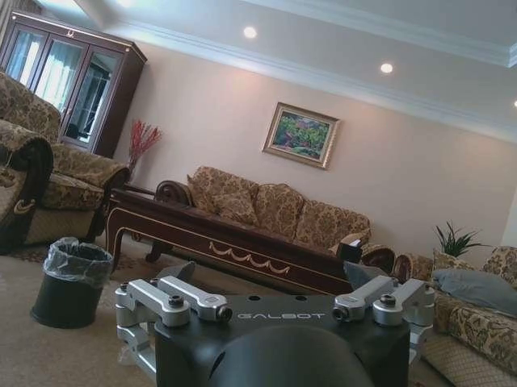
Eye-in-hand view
Grasp planning: width of the trash bin at x=76, y=268?
20.2 cm
What's your best estimate of how long the trash bin at x=76, y=268 is?
33.6 cm
